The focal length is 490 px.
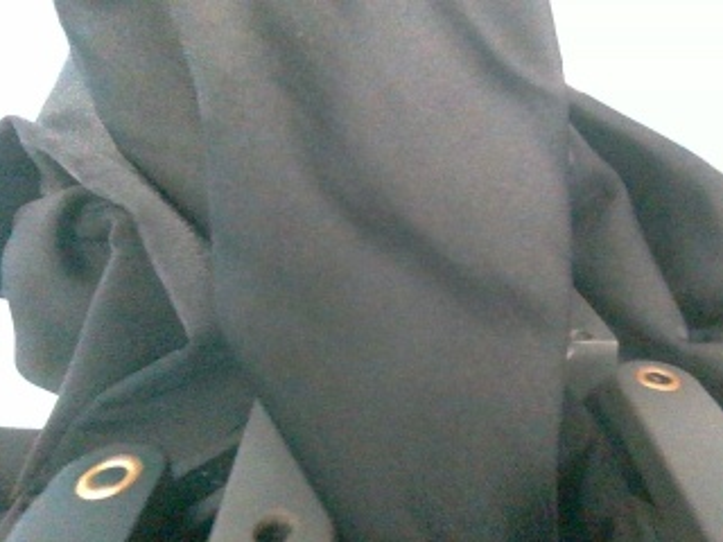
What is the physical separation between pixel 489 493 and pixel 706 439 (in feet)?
0.092

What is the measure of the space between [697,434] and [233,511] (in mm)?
54

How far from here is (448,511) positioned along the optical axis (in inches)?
2.56

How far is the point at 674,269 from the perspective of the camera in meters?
0.095

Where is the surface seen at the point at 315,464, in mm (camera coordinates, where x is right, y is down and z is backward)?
(-6, 25, -65)

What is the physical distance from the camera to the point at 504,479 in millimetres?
66

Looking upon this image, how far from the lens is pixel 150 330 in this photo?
9.3 centimetres

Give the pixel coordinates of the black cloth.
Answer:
[378, 281]

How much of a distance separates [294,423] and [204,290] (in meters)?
0.031

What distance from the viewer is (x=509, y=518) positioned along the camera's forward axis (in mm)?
66

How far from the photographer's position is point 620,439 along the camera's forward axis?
0.199 ft

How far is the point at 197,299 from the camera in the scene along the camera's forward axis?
8.6 centimetres

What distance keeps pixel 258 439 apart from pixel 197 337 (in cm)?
2.8

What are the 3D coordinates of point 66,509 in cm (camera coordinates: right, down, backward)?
(-3.0, 2.4, -5.3)

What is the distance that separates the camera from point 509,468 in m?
0.067
